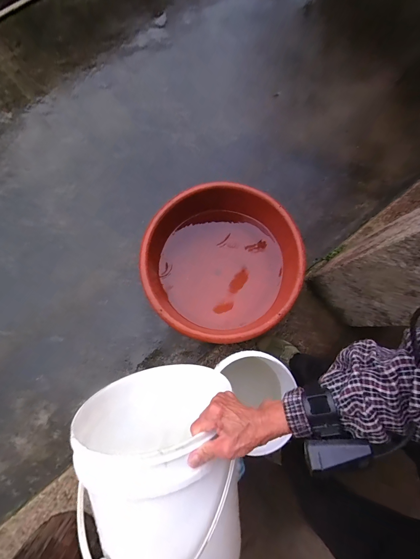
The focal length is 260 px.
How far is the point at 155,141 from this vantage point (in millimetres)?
1334

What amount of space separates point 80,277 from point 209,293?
0.559 meters

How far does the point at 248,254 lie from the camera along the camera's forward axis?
101.8 centimetres

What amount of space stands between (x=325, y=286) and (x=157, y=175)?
3.293 feet

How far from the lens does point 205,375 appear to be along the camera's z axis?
0.529 metres

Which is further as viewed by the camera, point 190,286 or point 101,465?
point 190,286

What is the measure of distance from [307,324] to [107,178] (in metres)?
1.175

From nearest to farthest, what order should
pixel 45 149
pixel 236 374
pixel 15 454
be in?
1. pixel 236 374
2. pixel 15 454
3. pixel 45 149

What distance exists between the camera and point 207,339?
0.817 meters

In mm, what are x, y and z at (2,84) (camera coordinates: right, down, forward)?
(-1118, -1050, 1413)

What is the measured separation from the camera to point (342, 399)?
0.993 ft

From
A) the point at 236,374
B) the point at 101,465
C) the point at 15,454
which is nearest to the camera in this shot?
the point at 101,465

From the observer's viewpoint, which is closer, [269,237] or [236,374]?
[236,374]

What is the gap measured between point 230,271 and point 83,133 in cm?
111.1

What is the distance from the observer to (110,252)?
1.157 meters

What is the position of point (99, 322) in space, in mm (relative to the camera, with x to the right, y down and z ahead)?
(-471, 181, 1113)

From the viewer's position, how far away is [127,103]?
56.29 inches

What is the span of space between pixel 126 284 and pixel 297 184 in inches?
35.75

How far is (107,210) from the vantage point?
1246mm

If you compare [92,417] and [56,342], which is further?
[56,342]

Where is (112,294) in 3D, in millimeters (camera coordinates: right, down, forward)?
(-418, 64, 1127)

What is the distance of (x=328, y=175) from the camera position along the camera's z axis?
123.9 cm

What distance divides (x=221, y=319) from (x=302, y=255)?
40.9cm
